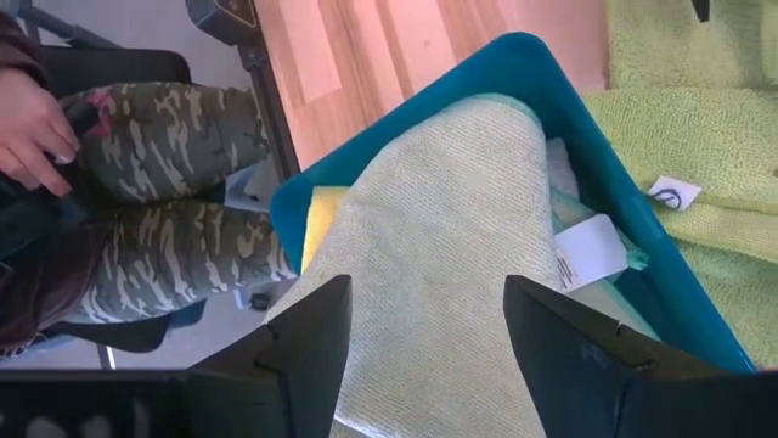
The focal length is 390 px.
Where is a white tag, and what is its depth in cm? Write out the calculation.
Pixel: (671, 190)
Opposite edges: (669, 207), (678, 180)
Size in pixels = √((678 - 669)² + (207 - 180)²) = 28 px
Real size ≈ 1.6 cm
Distance = focal length · real size / size in pixels = 390 · 1.6 / 28 = 22.3 cm
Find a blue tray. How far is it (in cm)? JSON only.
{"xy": [512, 68], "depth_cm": 22.2}
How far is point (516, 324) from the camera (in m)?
0.096
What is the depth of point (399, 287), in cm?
19.8
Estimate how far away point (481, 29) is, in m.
0.271
